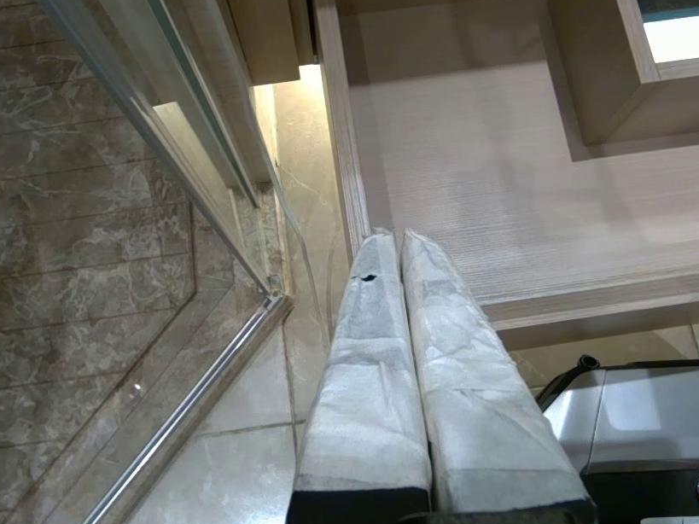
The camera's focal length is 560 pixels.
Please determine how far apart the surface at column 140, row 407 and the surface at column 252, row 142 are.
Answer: 35.5 centimetres
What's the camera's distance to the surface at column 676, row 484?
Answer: 48.5 centimetres
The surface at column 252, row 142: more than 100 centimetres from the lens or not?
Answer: no
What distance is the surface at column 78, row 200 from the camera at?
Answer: 76.5 centimetres
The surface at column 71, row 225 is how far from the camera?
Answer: 75.3 centimetres
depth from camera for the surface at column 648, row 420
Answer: 50.2 centimetres
